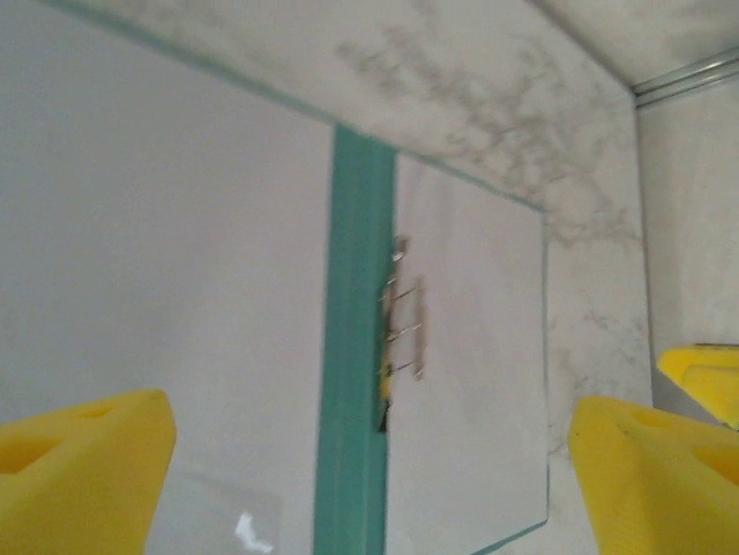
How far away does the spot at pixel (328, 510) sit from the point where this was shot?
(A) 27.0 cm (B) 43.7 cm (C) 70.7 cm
A

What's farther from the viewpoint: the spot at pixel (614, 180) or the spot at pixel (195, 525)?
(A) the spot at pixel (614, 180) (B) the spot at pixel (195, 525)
A

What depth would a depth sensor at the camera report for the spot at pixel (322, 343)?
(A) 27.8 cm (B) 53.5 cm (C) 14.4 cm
A

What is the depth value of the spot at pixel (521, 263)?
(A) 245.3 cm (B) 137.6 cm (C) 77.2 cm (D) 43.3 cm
D

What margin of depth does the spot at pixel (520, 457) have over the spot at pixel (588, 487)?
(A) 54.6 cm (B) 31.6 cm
B

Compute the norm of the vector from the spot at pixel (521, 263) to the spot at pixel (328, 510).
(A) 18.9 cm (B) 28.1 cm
B

